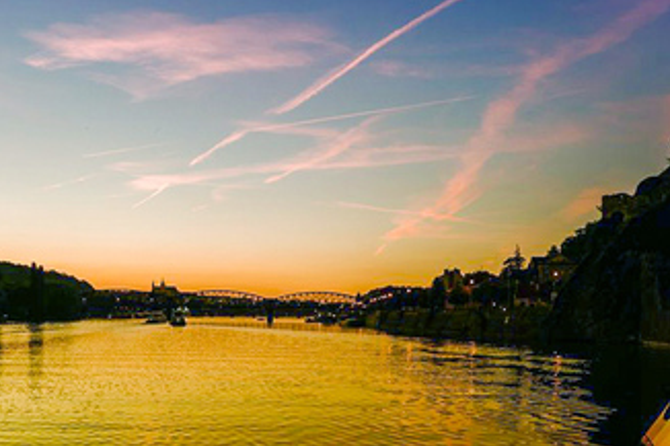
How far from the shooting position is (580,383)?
49.6 m

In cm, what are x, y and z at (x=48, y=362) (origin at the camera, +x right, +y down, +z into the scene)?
(-3179, 1575, 6082)

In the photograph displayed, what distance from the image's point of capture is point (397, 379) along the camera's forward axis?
5258cm

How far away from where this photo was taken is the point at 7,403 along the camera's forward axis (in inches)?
1338

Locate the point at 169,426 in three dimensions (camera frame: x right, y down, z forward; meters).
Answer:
(-8.57, 10.55, 28.23)

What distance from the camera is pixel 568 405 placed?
38.0 m

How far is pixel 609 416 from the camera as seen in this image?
1361 inches

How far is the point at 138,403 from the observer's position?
35440mm

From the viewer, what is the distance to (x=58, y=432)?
1029 inches

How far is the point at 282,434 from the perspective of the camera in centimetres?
2704

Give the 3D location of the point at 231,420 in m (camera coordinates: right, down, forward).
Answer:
(-5.81, 10.96, 30.49)

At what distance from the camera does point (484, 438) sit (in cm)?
2762
